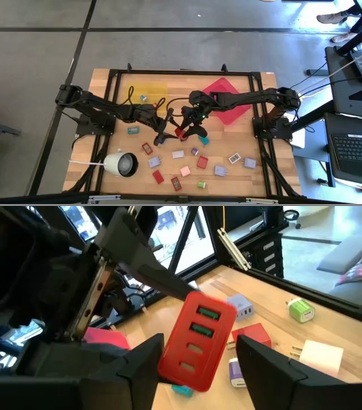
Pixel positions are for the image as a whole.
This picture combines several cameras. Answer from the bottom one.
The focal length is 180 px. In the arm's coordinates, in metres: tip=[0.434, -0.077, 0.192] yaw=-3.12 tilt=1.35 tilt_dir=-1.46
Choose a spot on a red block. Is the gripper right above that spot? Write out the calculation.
Red block: pixel (197, 339)
Where the gripper would land: (199, 341)
Offset right in the image ≈ 0.003 m
Offset up in the image ≈ -0.014 m
Image right, in the arm's axes = (cos(yaw), sin(yaw)) = (cos(-3.12), sin(-3.12)) = (-1.000, -0.022)
Image up, in the arm's axes = (-sin(yaw), cos(yaw)) = (0.022, -1.000)
Move = offset right × image right + offset up × image up = 0.003 × (-1.000, -0.022) + (-0.014) × (0.022, -1.000) = (-0.003, 0.014) m
Target = tip + move = (0.434, -0.077) + (-0.003, 0.014) = (0.431, -0.063) m
Distance to move = √((-0.003)² + 0.014²) = 0.014 m
Lined up (within 0.02 m)? 0.014 < 0.02, so yes
